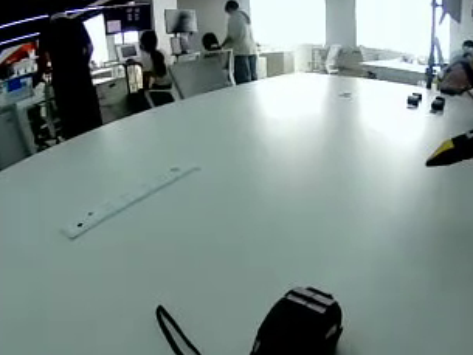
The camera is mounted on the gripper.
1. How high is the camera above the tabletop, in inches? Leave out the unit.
9.8
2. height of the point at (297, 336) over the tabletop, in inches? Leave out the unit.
2.8
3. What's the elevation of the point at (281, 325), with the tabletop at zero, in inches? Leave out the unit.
3.0
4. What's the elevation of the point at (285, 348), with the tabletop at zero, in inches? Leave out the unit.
2.6
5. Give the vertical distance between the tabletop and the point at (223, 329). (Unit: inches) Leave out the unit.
0.0
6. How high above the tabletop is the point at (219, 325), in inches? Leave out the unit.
0.0
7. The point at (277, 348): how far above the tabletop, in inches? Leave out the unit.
2.6
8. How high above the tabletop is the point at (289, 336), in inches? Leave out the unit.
2.8
